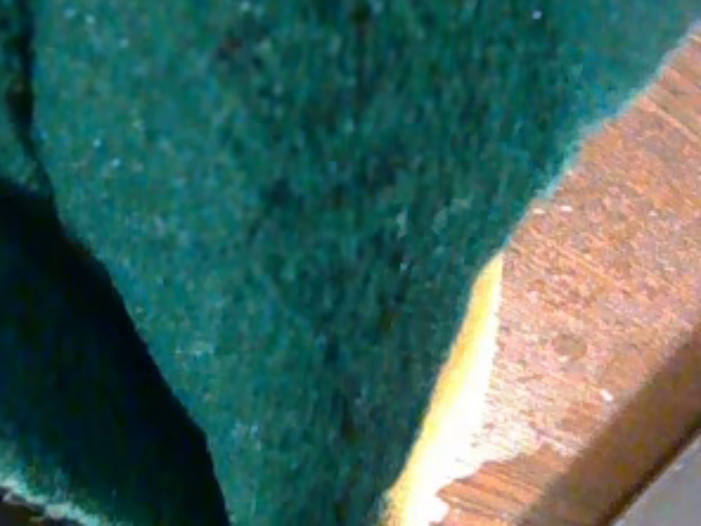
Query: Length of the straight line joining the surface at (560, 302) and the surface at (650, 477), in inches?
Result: About 3in.
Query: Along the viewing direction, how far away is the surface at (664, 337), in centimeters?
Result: About 28cm.
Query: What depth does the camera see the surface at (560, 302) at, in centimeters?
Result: About 27cm.
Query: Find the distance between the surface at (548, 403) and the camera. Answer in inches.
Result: About 11in.
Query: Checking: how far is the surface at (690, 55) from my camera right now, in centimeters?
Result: About 25cm.
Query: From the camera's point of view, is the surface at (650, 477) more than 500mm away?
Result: No.
